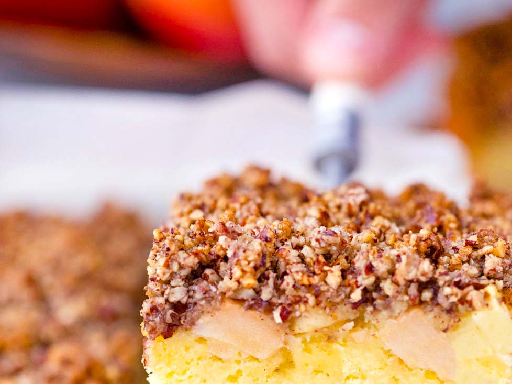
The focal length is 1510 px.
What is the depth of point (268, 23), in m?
0.47
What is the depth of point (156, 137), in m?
0.47
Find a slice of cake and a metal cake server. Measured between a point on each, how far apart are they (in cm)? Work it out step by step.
Slice of cake: at (332, 345), depth ≈ 26.4 cm
Metal cake server: at (333, 172), depth ≈ 35.8 cm
Offset in the image plane ≈ 4.4 cm
Depth offset = 35.8 - 26.4 = 9.4 cm
Straight-line distance = √(offset in the image plane² + depth offset²) = √(4.4² + 9.4²) = 10.4 cm
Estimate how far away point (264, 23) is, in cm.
46.9
